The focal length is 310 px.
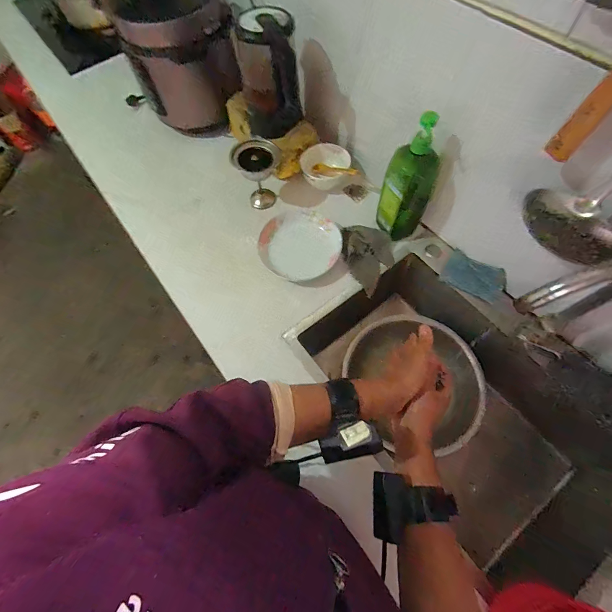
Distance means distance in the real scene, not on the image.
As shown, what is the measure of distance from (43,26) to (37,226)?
0.891 metres

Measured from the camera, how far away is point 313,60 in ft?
2.397

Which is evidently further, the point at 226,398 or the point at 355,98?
the point at 355,98

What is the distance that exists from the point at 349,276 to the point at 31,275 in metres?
1.765

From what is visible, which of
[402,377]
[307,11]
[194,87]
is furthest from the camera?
[194,87]

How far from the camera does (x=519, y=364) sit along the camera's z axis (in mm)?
661

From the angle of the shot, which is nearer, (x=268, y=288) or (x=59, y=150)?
(x=268, y=288)

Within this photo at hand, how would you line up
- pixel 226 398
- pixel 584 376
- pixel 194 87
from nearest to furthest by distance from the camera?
pixel 226 398 < pixel 584 376 < pixel 194 87

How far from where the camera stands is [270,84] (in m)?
0.677

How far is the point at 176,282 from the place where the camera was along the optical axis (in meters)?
0.748

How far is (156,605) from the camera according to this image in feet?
0.522

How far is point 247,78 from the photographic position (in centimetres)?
70.5

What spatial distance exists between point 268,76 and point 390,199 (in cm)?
37.6

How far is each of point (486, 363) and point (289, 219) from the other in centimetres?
57.0

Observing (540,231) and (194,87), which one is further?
(194,87)

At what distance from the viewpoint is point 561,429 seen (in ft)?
1.973

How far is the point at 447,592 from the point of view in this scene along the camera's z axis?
309mm

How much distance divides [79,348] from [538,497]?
1.779 meters

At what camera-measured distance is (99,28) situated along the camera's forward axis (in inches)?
43.10

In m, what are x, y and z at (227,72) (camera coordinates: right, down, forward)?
(-0.211, -0.630, 0.832)

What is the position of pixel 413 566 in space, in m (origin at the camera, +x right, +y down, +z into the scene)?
(0.115, 0.279, 0.331)

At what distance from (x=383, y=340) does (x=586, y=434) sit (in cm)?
40.4

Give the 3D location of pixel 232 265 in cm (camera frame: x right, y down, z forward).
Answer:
(-17.9, -9.7, 74.8)
